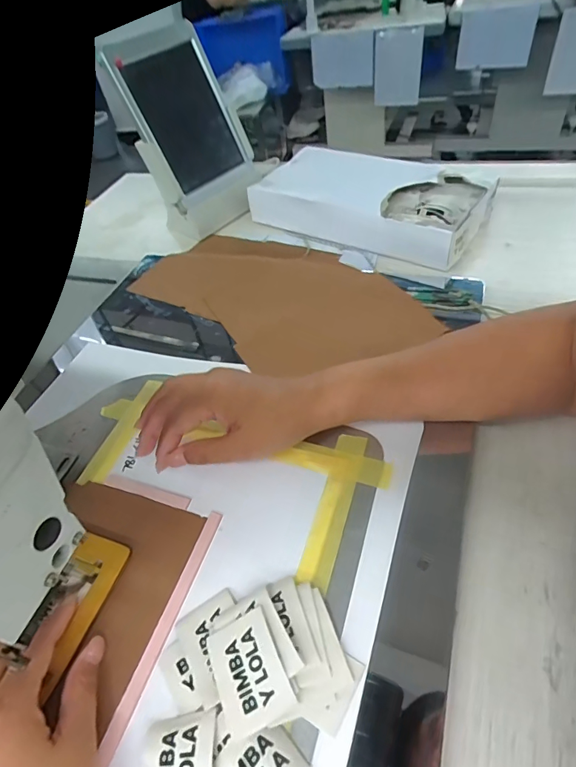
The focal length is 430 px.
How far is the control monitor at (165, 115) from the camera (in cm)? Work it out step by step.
Edges: (139, 33), (218, 193)
Real size ≈ 25.7 cm
Size in the image = √((218 − 139)² + (193 − 33)²) = 178 px
Depth = focal length × real size / size in the image = 430 × 25.7 / 178 = 62.1 cm
